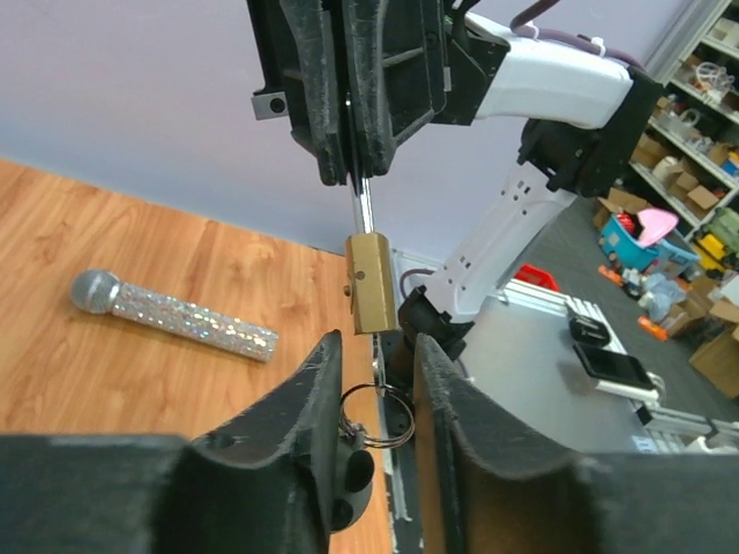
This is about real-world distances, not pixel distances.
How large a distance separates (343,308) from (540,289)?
499 millimetres

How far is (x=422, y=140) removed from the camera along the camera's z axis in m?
0.815

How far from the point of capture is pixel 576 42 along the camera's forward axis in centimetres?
40.7

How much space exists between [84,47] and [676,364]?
10.607ft

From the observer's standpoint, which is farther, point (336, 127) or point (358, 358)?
point (358, 358)

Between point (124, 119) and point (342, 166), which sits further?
point (124, 119)

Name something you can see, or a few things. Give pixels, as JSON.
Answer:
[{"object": "key ring", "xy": [383, 416]}, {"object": "thin key", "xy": [379, 353]}]

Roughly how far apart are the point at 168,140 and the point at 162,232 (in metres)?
0.156

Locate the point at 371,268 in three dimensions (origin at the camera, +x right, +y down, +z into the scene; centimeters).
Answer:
(0.1, -0.2, 12.9)

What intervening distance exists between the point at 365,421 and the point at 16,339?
38.7 centimetres

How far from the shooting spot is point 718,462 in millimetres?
33

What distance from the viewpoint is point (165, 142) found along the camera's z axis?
780 mm

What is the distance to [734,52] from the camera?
3.848 m

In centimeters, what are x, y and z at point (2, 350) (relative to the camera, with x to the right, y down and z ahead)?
(-36.5, 7.3, 50.2)

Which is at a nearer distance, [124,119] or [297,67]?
[297,67]

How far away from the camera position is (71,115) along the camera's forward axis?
0.743 metres

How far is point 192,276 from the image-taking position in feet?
2.245

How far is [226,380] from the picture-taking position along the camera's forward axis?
22.91 inches
